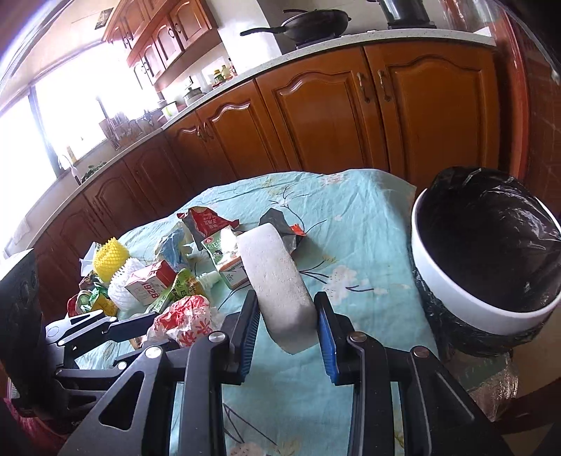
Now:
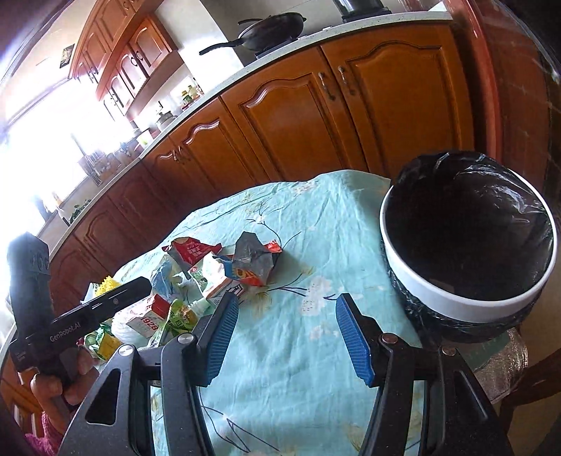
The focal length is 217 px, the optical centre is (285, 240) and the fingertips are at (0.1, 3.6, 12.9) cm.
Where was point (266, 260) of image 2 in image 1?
[288, 241]
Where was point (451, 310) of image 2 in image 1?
[472, 316]
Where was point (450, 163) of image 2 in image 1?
[480, 179]
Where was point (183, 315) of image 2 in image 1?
[190, 286]
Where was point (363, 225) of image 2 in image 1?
[391, 223]
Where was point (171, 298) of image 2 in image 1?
[178, 267]
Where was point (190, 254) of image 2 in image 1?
[205, 225]
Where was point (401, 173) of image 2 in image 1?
[434, 180]
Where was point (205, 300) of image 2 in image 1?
[217, 273]
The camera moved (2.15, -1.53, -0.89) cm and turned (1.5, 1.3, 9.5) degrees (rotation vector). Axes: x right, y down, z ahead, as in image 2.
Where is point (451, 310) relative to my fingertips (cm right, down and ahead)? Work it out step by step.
Match in image 1: (472, 316)
Lens distortion: too large to triangulate
Estimated depth ~ 11.6 cm
Right of the camera ~ 12.1 cm
Down from the camera ~ 5.1 cm
Offset = (right, down, depth) - fingertips = (12.1, 5.1, 11.6) - (0.1, 3.6, 12.9) = (12.0, 1.5, -1.3) cm
Between the fingers? no
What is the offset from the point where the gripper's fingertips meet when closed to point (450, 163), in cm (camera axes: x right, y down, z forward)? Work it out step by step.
Match in image 1: (480, 179)
Lens distortion: too large to triangulate
Estimated depth ~ 19.2 cm
Right of the camera ~ 20.1 cm
Down from the camera ~ -9.4 cm
Offset = (right, down, depth) - fingertips = (20.1, -9.4, 19.2) - (0.1, 3.6, 12.9) = (20.0, -13.0, 6.3) cm
Between the fingers? no
